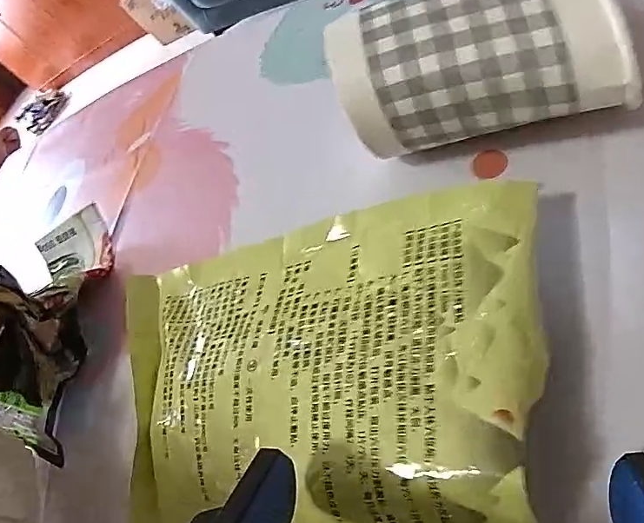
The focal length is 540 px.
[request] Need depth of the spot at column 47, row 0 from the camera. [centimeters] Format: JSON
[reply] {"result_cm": 256.8}
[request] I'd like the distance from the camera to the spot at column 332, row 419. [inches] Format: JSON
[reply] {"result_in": 5.7}
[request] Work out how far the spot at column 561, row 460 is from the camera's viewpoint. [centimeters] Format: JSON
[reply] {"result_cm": 13.2}
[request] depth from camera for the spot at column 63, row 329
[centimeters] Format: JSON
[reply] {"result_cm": 24.9}
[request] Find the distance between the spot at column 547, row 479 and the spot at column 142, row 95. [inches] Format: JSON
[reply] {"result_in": 13.5}
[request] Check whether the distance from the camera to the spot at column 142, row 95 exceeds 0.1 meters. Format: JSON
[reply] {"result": true}
